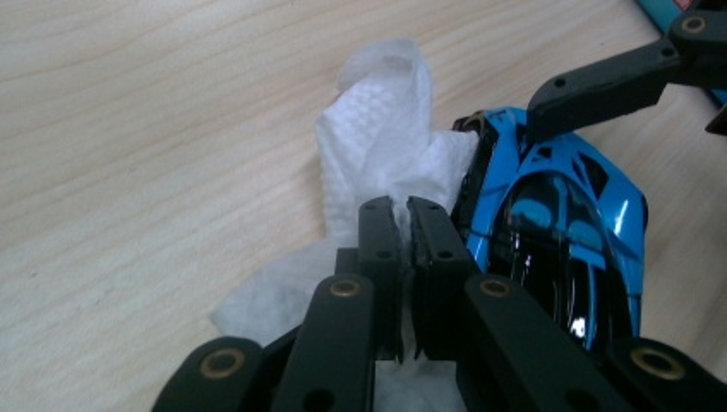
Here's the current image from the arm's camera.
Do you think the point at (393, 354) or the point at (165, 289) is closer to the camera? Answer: point at (393, 354)
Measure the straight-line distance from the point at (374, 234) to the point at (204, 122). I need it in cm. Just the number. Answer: 7.5
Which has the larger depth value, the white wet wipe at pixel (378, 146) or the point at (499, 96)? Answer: point at (499, 96)
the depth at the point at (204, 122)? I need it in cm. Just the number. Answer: 12.0
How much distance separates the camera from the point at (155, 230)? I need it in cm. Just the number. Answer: 10.6
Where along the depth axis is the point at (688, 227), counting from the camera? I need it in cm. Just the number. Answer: 16.4
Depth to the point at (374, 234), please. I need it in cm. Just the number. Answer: 8.1
